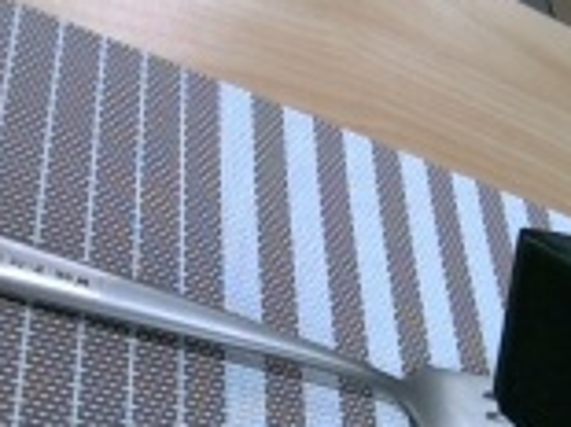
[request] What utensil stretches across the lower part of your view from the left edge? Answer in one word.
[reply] Fork
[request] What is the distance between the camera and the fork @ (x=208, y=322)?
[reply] 19.0 cm
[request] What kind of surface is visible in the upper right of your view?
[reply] A light wood-grain surface
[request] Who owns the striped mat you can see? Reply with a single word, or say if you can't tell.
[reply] Unknown
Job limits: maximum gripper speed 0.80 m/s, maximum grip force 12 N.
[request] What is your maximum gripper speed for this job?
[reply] 0.80 m/s
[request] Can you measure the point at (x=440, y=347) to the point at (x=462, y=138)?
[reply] 8.9 cm
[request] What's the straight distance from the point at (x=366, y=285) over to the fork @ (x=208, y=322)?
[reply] 6.0 cm
